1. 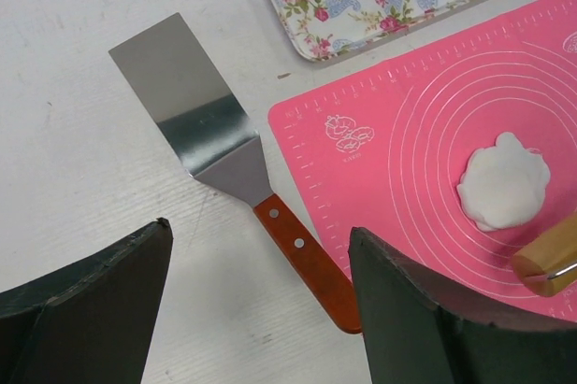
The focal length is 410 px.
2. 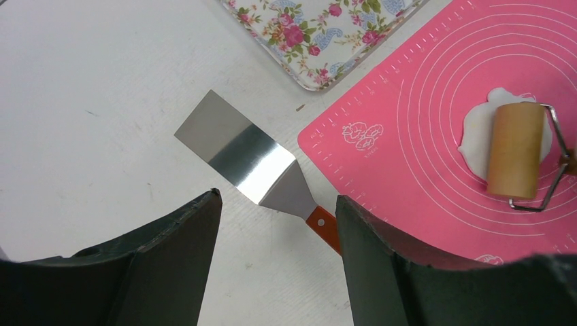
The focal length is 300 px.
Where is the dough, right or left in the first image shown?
Right
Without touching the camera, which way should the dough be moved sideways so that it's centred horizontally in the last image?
Left
